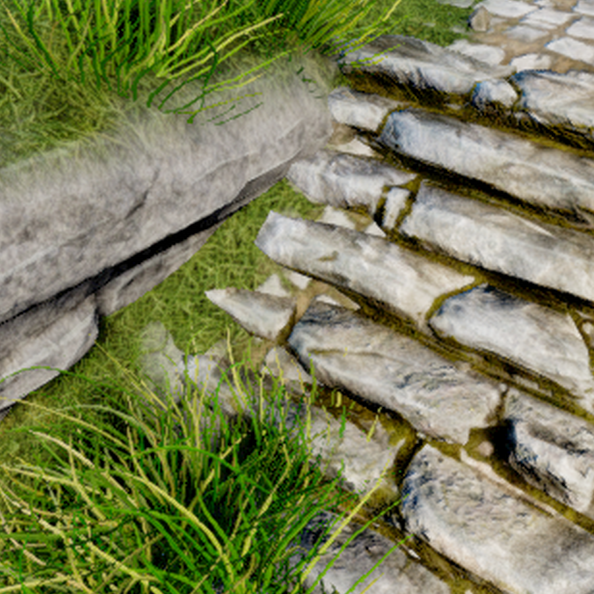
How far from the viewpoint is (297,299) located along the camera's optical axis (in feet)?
9.03

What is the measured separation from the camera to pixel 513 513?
2.19 metres

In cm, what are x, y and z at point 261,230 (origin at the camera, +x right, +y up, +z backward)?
(-17, 32, -288)

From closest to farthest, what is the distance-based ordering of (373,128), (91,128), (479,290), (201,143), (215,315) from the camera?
(91,128)
(201,143)
(479,290)
(215,315)
(373,128)

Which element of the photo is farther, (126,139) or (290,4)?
(290,4)

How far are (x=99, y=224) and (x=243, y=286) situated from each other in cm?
87

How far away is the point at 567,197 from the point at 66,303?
205cm

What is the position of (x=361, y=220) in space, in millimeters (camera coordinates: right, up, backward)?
(304, 369, -2880)

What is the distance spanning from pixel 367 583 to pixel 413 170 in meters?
1.83

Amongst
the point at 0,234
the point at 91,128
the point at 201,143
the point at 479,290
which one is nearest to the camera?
the point at 0,234

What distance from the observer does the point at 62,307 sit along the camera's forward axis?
7.40 feet

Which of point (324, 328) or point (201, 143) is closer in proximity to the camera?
point (201, 143)

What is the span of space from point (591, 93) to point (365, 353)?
64.1 inches

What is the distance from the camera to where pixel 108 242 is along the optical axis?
2.11 m

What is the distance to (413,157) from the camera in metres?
2.88

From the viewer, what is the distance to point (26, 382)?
7.33ft

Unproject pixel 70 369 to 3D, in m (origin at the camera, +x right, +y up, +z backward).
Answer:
(-0.94, -0.29, -2.60)

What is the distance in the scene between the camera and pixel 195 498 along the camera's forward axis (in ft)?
6.99

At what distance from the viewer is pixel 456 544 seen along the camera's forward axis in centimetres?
209

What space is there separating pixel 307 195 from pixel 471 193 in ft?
2.51

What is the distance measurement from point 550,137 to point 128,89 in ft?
6.21

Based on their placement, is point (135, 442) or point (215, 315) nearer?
point (135, 442)

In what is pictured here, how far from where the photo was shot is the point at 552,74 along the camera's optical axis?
3.00 m
